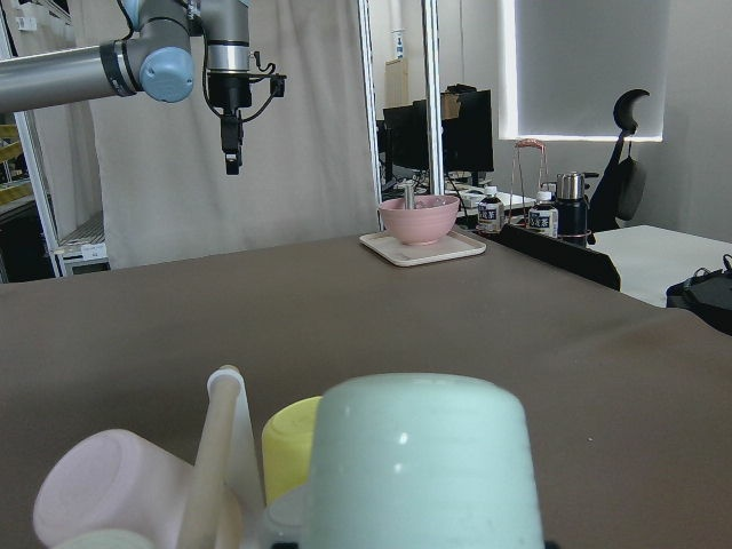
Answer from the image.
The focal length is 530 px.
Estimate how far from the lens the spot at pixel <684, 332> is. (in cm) About 69.0 centimeters.
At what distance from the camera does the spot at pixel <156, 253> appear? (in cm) 189.9 centimeters from the camera.
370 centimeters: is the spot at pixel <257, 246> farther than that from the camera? no
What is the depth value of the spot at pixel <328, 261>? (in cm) Estimated at 120.6 centimeters.
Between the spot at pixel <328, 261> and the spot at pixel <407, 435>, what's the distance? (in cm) Straight line: 109.4 centimeters.
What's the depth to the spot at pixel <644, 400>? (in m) Depth: 0.550 meters.
